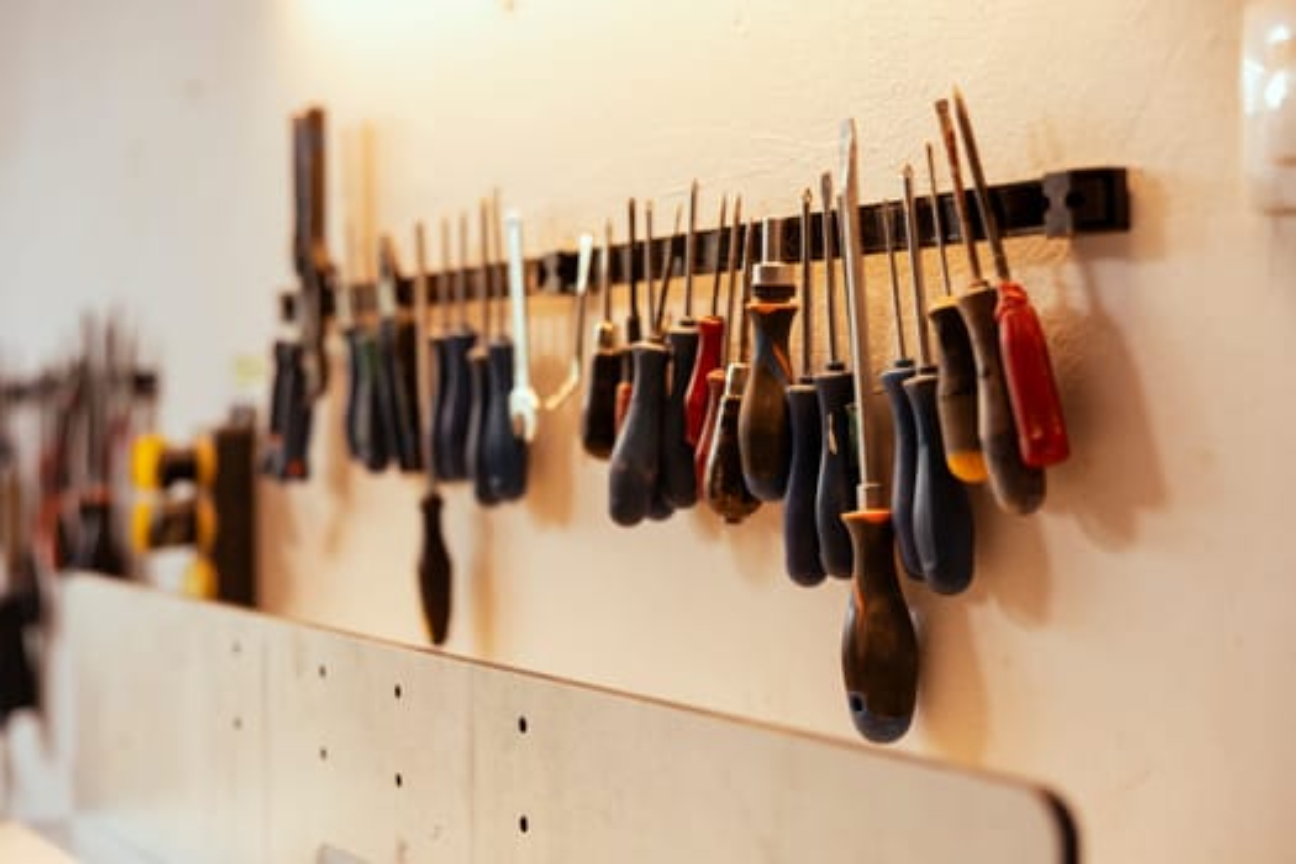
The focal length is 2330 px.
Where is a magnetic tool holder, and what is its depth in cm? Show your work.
Position in the image: (1005, 198)
Edge pixels: (280, 309), (1124, 198)
Size in pixels = √((1124 - 280)² + (309 - 198)²) = 851 px
Physical size ≈ 42.4 cm
Distance from the camera = focal length × physical size / size in pixels = 2330 × 42.4 / 851 = 116.1 cm
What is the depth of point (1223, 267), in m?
1.12
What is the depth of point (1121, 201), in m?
1.15
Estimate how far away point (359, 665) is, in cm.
134.7
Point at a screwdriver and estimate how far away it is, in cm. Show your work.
Position in the image: (870, 531)
Edge pixels: (845, 122), (884, 739)
Size in pixels = √((884 - 845)² + (739 - 122)²) = 618 px
Physical size ≈ 32.5 cm
Distance from the camera = focal length × physical size / size in pixels = 2330 × 32.5 / 618 = 122.5 cm
